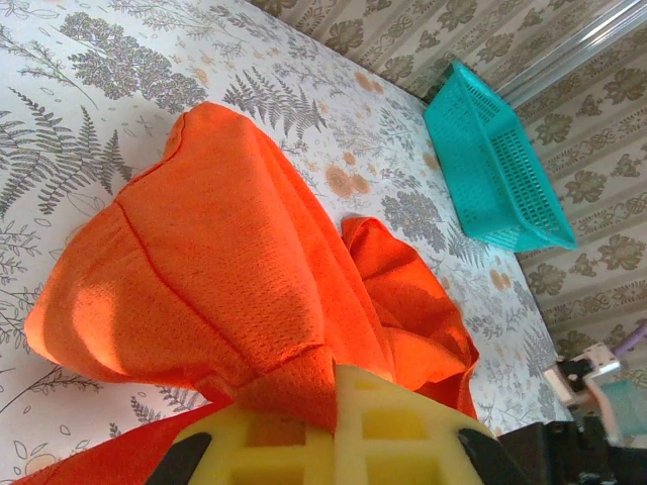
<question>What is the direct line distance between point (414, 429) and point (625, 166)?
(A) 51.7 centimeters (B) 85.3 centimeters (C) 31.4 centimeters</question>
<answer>B</answer>
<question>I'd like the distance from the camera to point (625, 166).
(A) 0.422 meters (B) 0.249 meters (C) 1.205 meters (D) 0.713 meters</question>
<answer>D</answer>
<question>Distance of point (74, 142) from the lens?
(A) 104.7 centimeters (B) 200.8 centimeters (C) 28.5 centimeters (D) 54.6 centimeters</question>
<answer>C</answer>
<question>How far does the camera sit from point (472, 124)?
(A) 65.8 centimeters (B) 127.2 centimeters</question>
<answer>A</answer>
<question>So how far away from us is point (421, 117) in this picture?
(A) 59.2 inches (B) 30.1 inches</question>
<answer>B</answer>
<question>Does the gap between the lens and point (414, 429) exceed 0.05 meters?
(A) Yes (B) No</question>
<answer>A</answer>
